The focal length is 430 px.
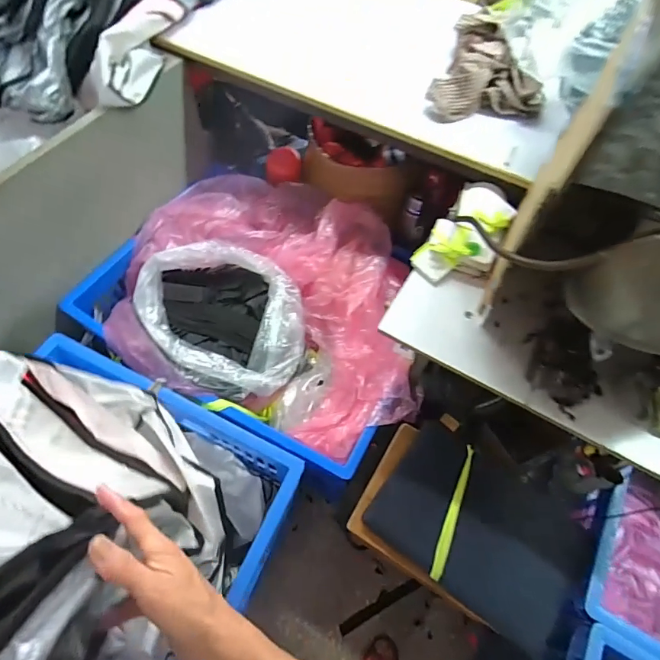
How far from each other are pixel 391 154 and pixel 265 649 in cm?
109.0

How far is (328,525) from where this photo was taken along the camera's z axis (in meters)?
1.23

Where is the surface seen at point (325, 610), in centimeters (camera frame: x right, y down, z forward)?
(-1.2, 73.2, 112.9)

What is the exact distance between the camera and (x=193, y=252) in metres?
1.02

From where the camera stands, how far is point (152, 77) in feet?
3.21

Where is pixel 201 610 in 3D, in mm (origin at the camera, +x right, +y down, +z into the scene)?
(-96, 208, 320)

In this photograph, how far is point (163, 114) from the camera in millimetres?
1055

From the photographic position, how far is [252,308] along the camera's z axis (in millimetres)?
1061

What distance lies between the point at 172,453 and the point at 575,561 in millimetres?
758

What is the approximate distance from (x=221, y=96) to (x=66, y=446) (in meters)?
1.10

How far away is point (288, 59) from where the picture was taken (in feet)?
3.85

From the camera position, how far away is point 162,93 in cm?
101.8

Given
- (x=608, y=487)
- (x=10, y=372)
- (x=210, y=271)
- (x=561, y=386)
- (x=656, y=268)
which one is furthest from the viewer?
(x=210, y=271)

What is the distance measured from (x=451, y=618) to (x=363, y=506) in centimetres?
53.6

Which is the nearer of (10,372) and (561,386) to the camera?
(10,372)

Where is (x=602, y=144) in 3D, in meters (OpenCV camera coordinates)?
(0.246, -0.168, 0.388)

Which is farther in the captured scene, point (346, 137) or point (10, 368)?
point (346, 137)

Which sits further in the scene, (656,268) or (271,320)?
(271,320)

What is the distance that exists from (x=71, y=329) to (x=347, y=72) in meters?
1.03

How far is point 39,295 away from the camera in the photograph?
1.00 m

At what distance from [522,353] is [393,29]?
3.407 ft

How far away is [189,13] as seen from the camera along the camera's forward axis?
3.342 feet

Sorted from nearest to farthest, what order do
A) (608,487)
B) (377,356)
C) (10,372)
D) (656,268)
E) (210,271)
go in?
(656,268) → (10,372) → (608,487) → (377,356) → (210,271)
